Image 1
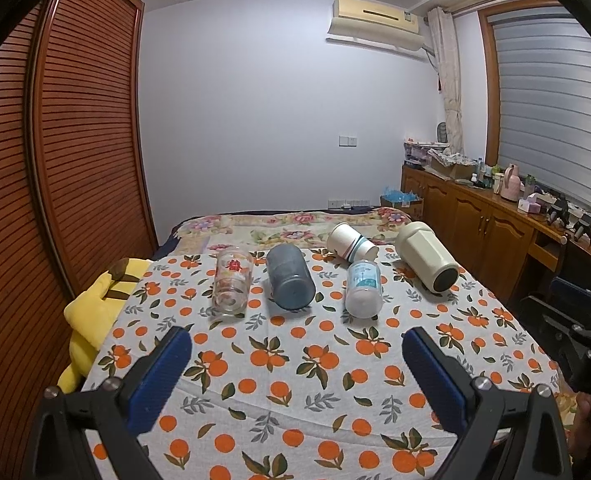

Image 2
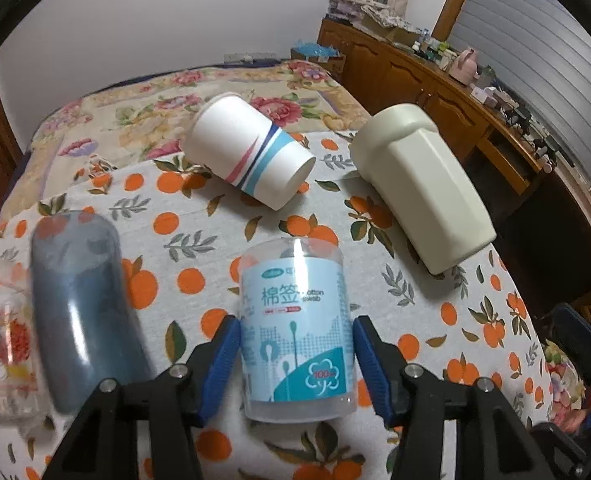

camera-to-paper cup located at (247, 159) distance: 16.6 centimetres
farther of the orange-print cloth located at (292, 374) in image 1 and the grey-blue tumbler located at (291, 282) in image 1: the grey-blue tumbler
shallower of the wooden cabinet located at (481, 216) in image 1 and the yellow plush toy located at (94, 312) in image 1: the yellow plush toy
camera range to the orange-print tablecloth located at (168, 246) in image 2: 16.7 centimetres
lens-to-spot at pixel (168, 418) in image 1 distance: 19.7 centimetres
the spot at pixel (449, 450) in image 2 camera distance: 11.7 centimetres
